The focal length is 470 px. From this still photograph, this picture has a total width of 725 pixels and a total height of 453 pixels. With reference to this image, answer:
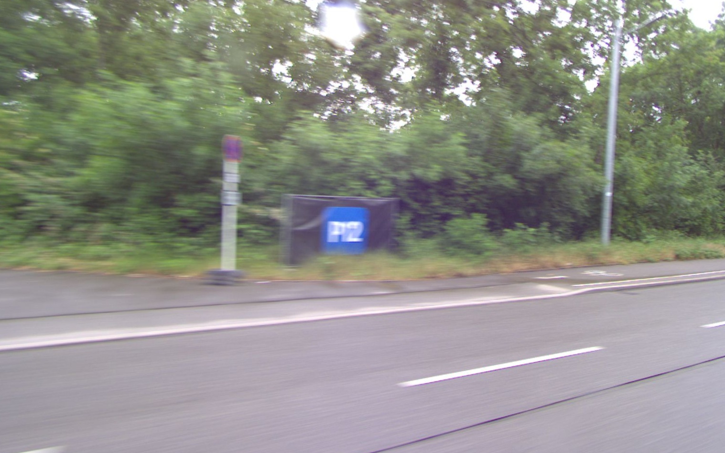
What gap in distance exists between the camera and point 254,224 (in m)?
12.9

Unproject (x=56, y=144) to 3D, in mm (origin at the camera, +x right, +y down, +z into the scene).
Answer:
(-8921, -2293, 14047)

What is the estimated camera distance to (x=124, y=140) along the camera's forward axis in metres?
11.6

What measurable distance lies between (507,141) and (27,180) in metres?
14.7

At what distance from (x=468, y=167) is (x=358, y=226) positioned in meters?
4.56

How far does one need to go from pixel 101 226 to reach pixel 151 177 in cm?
193

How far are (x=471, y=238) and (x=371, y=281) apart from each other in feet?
12.0

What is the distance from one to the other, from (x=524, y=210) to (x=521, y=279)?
6.37 m

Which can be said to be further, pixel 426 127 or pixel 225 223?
pixel 426 127

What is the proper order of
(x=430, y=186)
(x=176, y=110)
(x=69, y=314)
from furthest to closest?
(x=430, y=186) → (x=176, y=110) → (x=69, y=314)

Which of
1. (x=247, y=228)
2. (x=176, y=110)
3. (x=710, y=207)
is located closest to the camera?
(x=176, y=110)

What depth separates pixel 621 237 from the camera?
2024 centimetres

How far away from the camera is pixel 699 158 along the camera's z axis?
26129 millimetres

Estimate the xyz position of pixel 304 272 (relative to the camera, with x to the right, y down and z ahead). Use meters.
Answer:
(-1.40, 1.08, 11.48)

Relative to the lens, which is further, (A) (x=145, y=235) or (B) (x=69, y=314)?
(A) (x=145, y=235)

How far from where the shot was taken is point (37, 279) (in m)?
9.61

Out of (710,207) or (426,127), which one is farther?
(710,207)

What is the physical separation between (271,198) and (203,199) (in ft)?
6.25

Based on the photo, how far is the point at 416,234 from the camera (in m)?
14.0

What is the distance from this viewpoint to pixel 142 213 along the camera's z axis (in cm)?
1236

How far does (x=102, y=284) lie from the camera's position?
935 centimetres

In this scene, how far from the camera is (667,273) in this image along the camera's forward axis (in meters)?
14.1

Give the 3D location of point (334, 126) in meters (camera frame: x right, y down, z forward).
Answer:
(-0.98, -3.41, 16.76)
